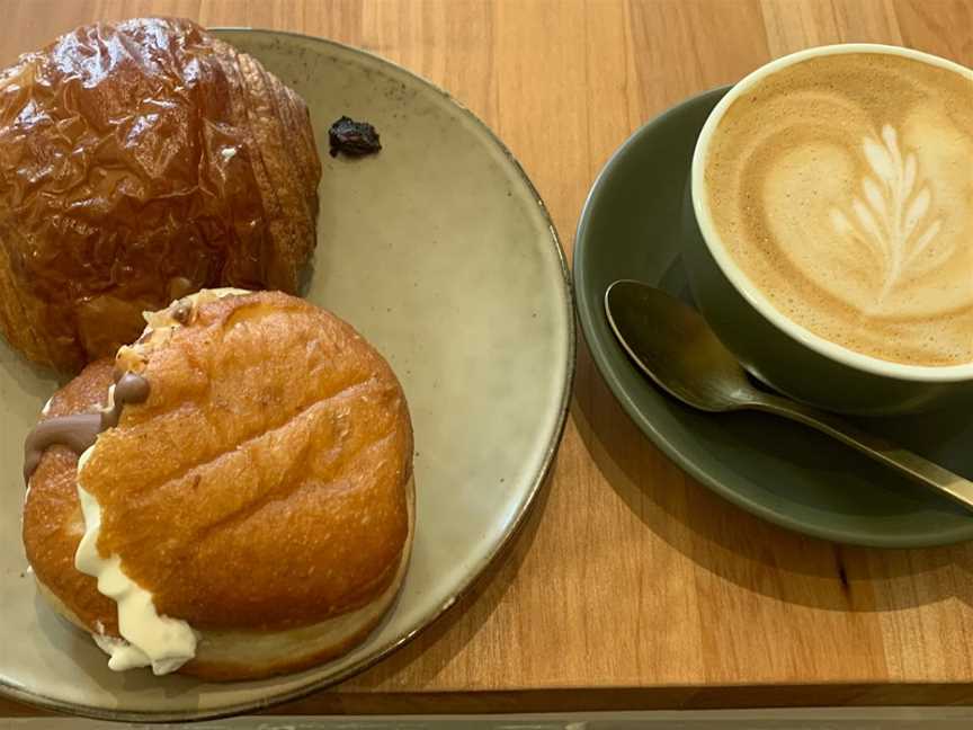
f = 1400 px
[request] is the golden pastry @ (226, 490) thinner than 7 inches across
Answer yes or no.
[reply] yes
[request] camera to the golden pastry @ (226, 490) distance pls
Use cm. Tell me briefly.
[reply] The range from the camera to the golden pastry @ (226, 490) is 33.7 centimetres.
